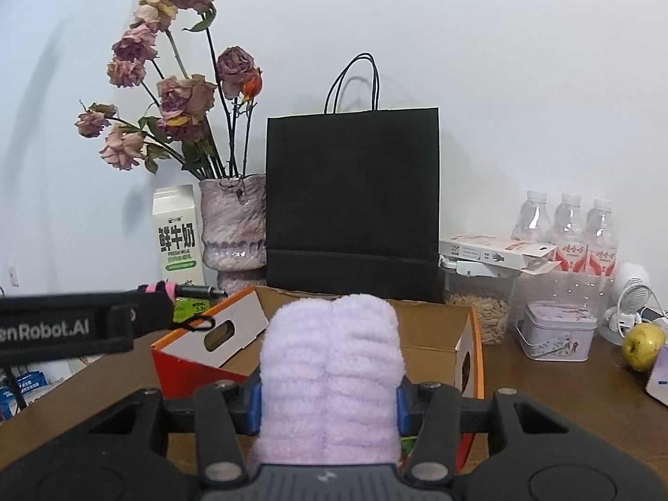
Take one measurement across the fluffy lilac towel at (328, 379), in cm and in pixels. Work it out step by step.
Actual size ≈ 4.5 cm
Endpoints: (260, 375), (399, 385)
Apparent size = √((399 − 260)² + (385 − 375)²) = 139 px
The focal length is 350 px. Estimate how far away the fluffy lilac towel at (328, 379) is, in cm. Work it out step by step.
Depth = focal length × actual size / apparent size = 350 × 4.5 / 139 = 11.3 cm
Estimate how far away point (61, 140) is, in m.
0.753
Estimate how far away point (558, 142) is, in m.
0.438
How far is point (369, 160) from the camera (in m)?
0.440
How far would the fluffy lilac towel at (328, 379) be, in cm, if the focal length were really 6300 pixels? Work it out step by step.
Depth = focal length × actual size / apparent size = 6300 × 4.5 / 139 = 204.0 cm
